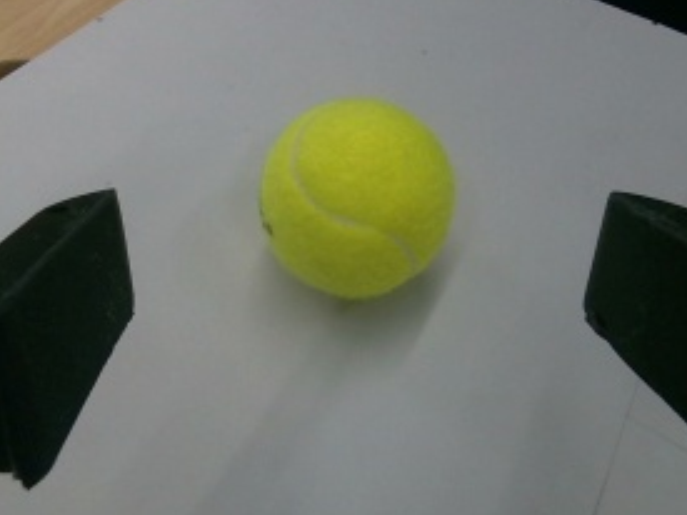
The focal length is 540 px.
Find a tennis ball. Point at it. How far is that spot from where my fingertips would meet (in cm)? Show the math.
Where the fingertips would meet: at (348, 241), depth ~ 10.8 cm
Tennis ball: at (355, 198), depth ~ 15.8 cm
Ahead = object depth - fingertip depth = 15.8 - 10.8 = 5.0 cm
Right of the fingertips ~ 0.4 cm
Down from the fingertips ~ -1.5 cm
Total distance = sqrt(ahead**2 + right**2 + down**2) = sqrt(5.0**2 + 0.4**2 + (-1.5)**2) = 5.2 cm
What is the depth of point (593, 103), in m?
0.276
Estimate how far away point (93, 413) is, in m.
0.174
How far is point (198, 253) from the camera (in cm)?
21.0
